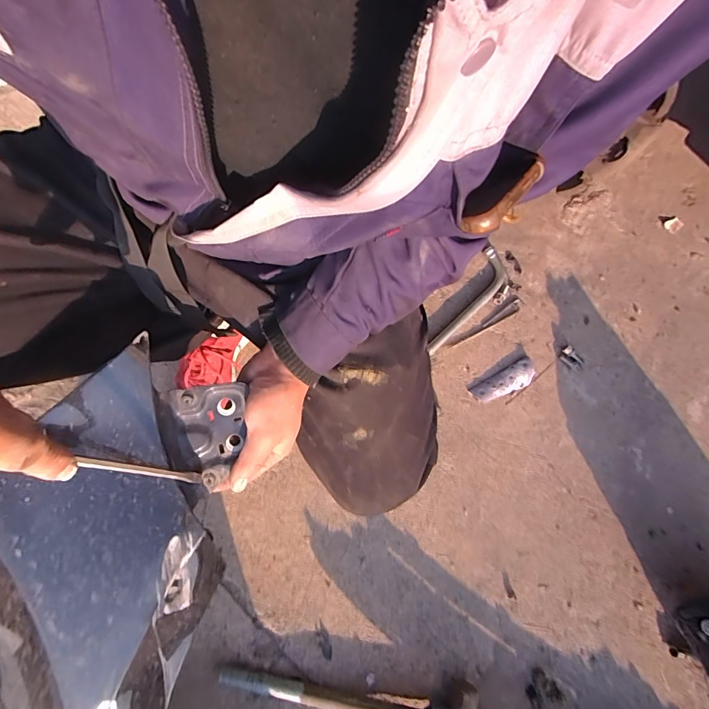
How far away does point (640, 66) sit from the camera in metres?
0.216

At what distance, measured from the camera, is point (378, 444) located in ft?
1.406

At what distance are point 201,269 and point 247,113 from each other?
0.658 ft

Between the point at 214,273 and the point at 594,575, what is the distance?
783 mm

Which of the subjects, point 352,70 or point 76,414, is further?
point 76,414

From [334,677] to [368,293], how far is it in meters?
0.629

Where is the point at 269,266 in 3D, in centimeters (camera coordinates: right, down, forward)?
(-9.4, -9.8, 42.4)

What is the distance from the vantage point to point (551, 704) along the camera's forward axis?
59.9 cm

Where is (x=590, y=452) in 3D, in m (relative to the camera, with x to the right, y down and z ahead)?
(0.468, 0.193, 0.753)

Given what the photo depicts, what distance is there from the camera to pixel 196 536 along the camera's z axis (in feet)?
1.146

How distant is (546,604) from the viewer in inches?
25.58

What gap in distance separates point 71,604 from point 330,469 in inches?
9.95

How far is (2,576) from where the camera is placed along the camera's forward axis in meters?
0.292

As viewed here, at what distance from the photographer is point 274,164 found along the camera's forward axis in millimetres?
245

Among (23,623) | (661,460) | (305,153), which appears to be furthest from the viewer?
(661,460)

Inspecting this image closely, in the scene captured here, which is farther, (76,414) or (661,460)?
(661,460)

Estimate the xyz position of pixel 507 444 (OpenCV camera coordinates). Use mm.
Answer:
(297, 174, 736)

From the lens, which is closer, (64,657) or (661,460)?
(64,657)

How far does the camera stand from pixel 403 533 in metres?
0.677

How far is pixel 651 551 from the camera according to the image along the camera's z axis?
0.672 metres

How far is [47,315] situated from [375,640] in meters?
0.657

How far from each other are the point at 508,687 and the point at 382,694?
7.93 inches

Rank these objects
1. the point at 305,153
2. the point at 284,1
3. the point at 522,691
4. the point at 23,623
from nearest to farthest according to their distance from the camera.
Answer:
the point at 284,1, the point at 305,153, the point at 23,623, the point at 522,691
